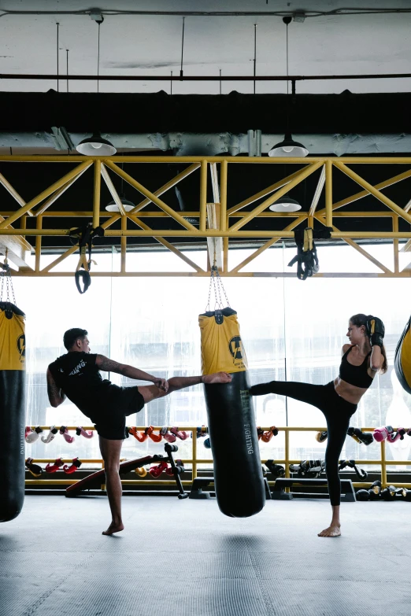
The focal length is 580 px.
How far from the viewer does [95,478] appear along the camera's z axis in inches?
315

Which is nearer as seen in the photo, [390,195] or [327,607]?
[327,607]

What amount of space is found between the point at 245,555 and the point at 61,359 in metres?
2.25

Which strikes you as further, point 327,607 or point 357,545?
point 357,545

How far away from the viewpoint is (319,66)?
6941 millimetres

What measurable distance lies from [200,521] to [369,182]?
18.7 feet

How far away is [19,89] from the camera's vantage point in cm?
776

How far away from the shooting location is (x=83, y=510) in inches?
269

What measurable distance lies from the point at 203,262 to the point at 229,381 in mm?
5498

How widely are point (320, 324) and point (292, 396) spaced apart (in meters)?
4.52

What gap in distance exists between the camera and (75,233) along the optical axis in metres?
5.68

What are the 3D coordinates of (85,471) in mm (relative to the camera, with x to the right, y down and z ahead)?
(-2002, 2730, 9641)

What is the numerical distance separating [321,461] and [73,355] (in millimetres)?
4591

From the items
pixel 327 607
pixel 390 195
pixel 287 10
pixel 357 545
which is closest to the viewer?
pixel 327 607

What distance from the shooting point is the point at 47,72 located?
7.19 metres

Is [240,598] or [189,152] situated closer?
[240,598]

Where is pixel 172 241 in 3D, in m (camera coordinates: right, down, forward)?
(-0.58, -1.16, 9.99)

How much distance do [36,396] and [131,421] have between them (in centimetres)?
166

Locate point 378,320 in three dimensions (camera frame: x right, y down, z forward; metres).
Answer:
(1.45, 0.11, 4.87)

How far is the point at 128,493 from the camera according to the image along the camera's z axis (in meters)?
8.70

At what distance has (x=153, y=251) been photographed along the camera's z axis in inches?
403

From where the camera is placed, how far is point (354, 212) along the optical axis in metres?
7.66

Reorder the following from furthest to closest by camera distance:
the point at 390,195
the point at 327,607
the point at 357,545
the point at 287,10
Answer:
the point at 390,195, the point at 287,10, the point at 357,545, the point at 327,607
